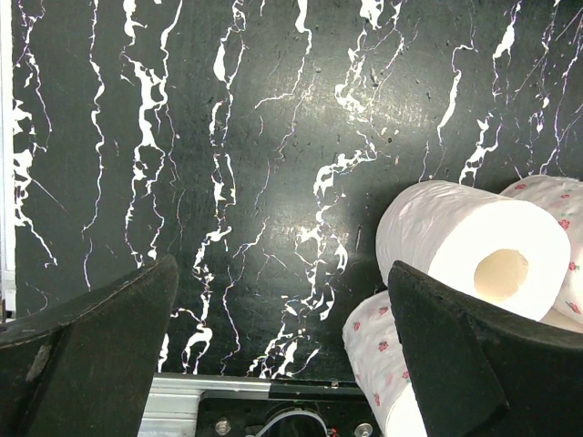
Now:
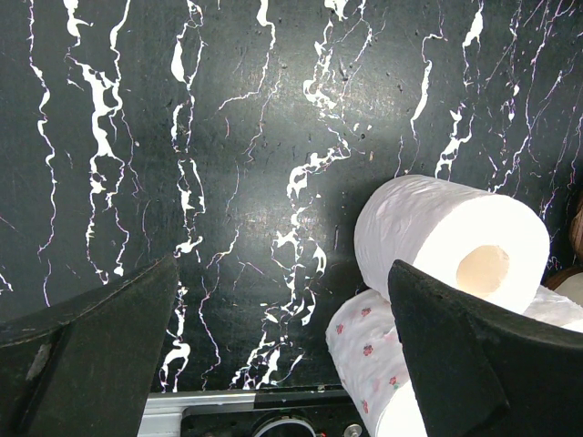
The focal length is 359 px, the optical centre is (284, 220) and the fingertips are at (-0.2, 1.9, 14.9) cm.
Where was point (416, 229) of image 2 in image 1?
[437, 230]
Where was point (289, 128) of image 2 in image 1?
[319, 129]
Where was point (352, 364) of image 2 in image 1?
[367, 359]
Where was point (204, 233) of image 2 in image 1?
[233, 224]
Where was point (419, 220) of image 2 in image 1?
[440, 221]
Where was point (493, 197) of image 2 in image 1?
[514, 201]
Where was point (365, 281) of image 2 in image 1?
[384, 281]
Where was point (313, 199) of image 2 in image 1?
[338, 198]
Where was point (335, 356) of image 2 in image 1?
[351, 352]
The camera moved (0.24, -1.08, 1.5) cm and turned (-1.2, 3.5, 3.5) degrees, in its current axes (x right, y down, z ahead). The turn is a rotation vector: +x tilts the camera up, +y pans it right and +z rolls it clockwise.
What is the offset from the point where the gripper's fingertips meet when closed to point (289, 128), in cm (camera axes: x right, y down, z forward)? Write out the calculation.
In image 1: (319, 129)
Lens distortion: small
With the camera's turn undone = (319, 129) rotated by (1.2, -3.5, -3.5) degrees = (291, 120)
Shift in y = 120 - 128 = -8 px, too small to triangulate
Depth by eye ≈ 28.5 cm
Right of the camera = (x - centre x) · depth / focal length = (289 - 284) · 28.5 / 359 = 0.4 cm
Down from the camera = (y - centre y) · depth / focal length = (128 - 220) · 28.5 / 359 = -7.3 cm
From the fingertips = (right, down, depth) - fingertips = (0.4, -7.3, 28.5) - (-0.2, 1.9, 14.9) = (0.6, -9.2, 13.6) cm
If I closed now, would that point be between the fingertips? no
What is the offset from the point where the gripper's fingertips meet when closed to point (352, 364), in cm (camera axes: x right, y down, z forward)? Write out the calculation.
In image 1: (367, 359)
Lens distortion: small
With the camera's turn undone = (367, 359) rotated by (1.2, -3.5, -3.5) degrees = (352, 344)
Shift in y = 344 - 364 = -20 px
Pixels from centre = 344 - 220 = 124 px
Depth = (focal length · move down - pixels from centre · move ahead) / shift = (359 · (-1.08) - 124 · 1.5) / (-20) = (-387.72 - 186) / (-20) = -573.72 / (-20) = 28.7 cm
Right of the camera = (x - centre x) · depth / focal length = (352 - 284) · 28.7 / 359 = 5.4 cm
Down from the camera = (y - centre y) · depth / focal length = (364 - 220) · 28.7 / 359 = 11.5 cm
From the fingertips = (right, down, depth) - fingertips = (5.4, 11.5, 28.7) - (-0.2, 1.9, 14.9) = (5.6, 9.6, 13.8) cm
If I closed now, would that point be between the fingertips? no
